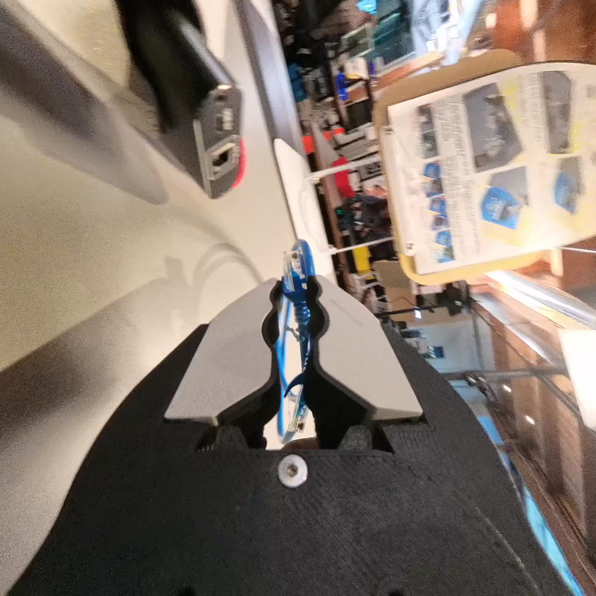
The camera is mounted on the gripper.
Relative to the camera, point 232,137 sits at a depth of 4.1 in.
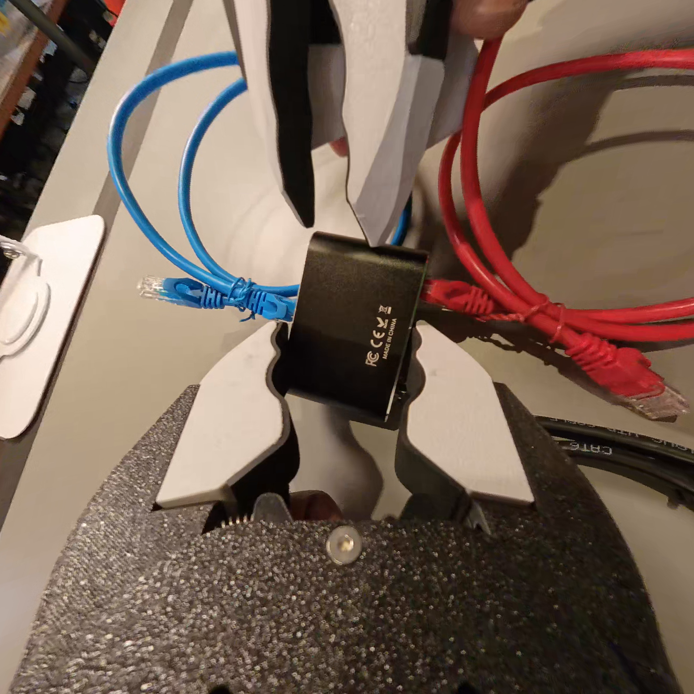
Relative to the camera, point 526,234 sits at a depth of 5.6 in.
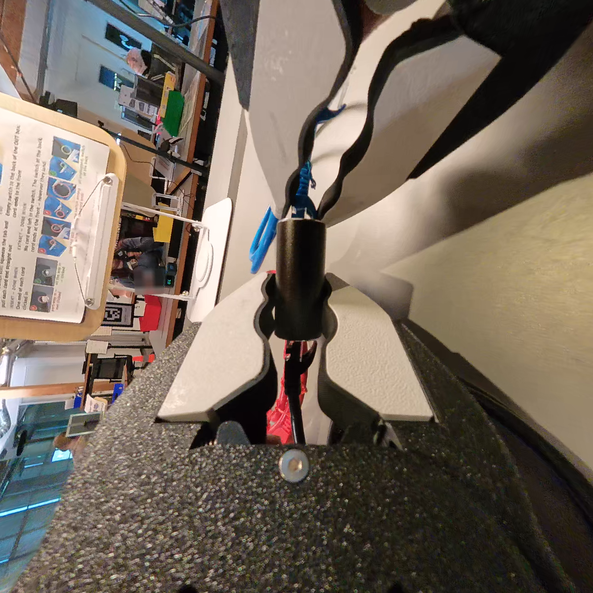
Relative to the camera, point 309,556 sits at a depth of 1.5 in.
